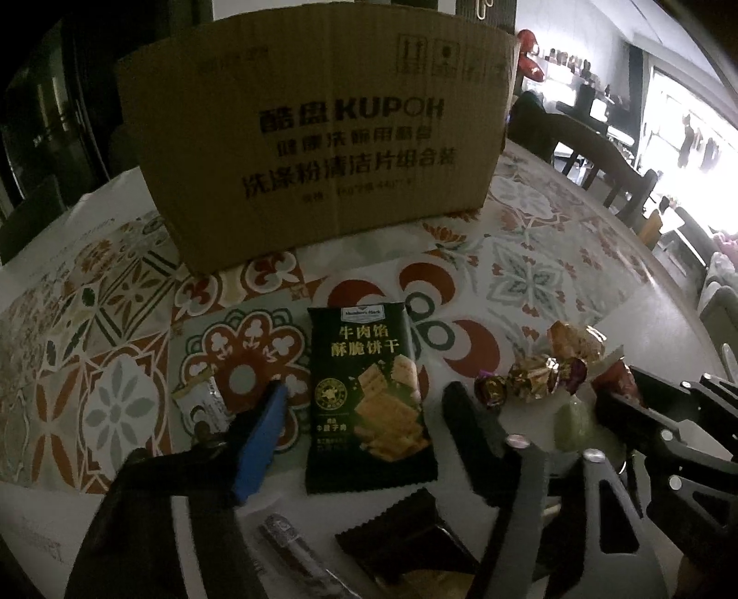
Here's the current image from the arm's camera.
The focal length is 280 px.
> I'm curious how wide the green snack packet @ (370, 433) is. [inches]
Something like 1.7 inches.
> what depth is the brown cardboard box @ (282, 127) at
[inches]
I'd estimate 4.4 inches.
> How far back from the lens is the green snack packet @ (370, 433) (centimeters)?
Estimated at 10.3 centimeters.
